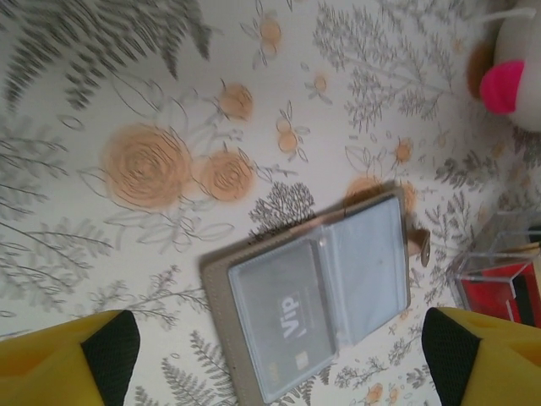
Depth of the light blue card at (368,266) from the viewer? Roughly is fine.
~0.23 m
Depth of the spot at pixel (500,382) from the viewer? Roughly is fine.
~0.06 m
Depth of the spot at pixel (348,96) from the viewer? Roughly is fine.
~0.21 m
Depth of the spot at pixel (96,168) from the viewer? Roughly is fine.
~0.15 m
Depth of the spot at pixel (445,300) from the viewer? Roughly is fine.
~0.31 m
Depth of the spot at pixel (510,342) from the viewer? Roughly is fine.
~0.07 m
